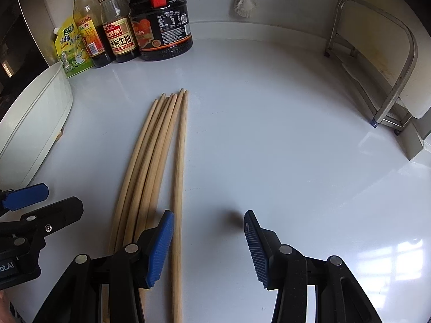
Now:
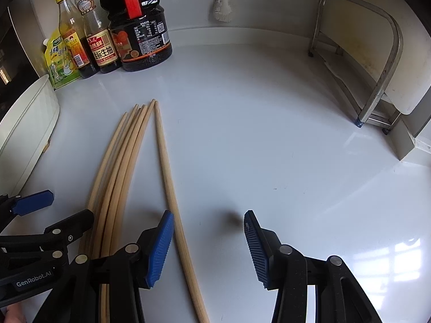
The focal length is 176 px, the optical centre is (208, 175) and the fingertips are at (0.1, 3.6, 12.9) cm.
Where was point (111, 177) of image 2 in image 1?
[142, 167]
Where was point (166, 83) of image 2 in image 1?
[186, 74]
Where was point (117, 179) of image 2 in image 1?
[148, 169]
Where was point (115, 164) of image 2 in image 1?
[146, 153]
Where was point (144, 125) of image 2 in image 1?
[174, 114]
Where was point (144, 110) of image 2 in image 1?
[174, 99]
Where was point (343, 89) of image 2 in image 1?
[360, 91]
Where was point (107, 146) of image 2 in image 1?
[138, 134]
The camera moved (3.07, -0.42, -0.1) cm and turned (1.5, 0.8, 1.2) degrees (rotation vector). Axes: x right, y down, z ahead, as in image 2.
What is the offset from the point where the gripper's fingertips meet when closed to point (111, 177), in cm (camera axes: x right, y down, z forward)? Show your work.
Same point in image 1: (142, 167)
Lens distortion: too large to triangulate
Depth by eye ≈ 14.6 cm
Right of the camera ≈ -9.1 cm
Down from the camera ≈ 0.2 cm
From the fingertips = (right, down, depth) − fingertips = (-9.1, 0.2, 14.6) − (0.1, 3.6, 12.9) = (-9.2, -3.4, 1.7) cm
Is that point where the fingertips would close? no
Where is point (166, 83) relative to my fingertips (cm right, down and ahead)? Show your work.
Same point in image 1: (186, 74)
Lens distortion: too large to triangulate
Depth by eye ≈ 22.1 cm
Right of the camera ≈ -6.0 cm
Down from the camera ≈ -13.2 cm
From the fingertips = (right, down, depth) − fingertips = (-6.0, -13.2, 22.1) − (0.1, 3.6, 12.9) = (-6.1, -16.8, 9.2) cm
Is that point where the fingertips would close? no
